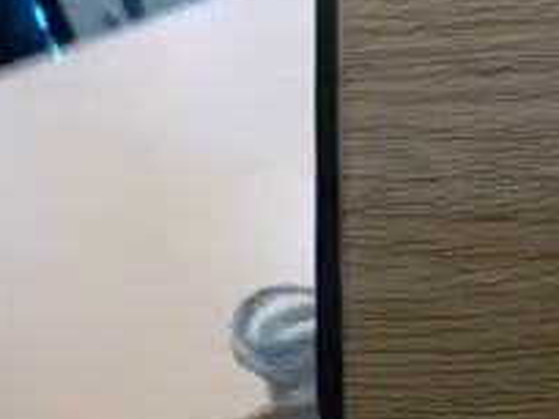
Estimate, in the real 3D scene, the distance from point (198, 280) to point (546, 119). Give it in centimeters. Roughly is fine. 62cm
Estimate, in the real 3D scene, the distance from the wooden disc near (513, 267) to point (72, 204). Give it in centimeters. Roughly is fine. 79cm
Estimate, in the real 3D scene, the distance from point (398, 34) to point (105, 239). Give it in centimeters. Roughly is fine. 71cm
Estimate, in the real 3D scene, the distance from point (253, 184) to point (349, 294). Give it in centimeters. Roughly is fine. 71cm
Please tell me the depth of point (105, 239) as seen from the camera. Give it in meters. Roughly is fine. 0.78m
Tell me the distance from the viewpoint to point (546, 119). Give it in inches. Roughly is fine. 3in
